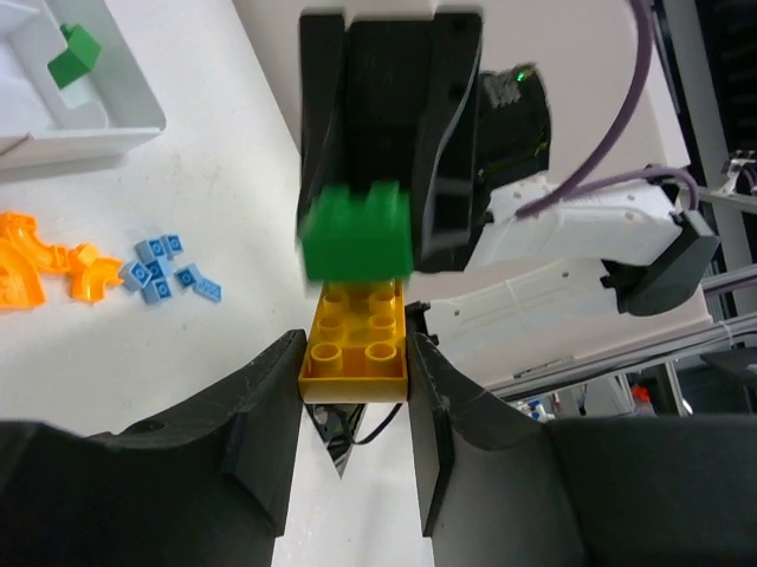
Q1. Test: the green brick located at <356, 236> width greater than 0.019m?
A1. yes

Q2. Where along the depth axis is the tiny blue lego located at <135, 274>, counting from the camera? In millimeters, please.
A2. 323mm

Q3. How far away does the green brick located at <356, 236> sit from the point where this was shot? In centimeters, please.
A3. 14.8cm

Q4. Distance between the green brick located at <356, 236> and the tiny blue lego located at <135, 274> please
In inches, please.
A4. 9.5in

